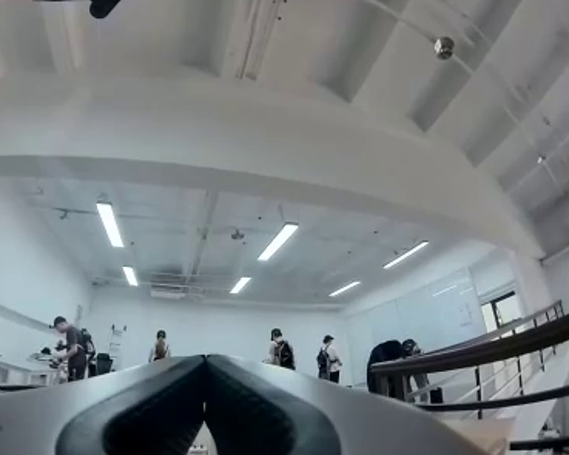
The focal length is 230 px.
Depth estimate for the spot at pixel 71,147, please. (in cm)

Relative to the camera, the spot at pixel 71,147 sits at a depth of 94 centimeters.

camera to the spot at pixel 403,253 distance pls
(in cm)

In camera coordinates, the spot at pixel 403,253 has a depth of 460 centimeters.

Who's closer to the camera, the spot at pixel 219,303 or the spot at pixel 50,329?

Of the spot at pixel 219,303 and the spot at pixel 50,329, the camera is closer to the spot at pixel 50,329.

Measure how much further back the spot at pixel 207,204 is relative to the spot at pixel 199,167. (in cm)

The spot at pixel 207,204 is farther from the camera than the spot at pixel 199,167 by 214 centimeters.

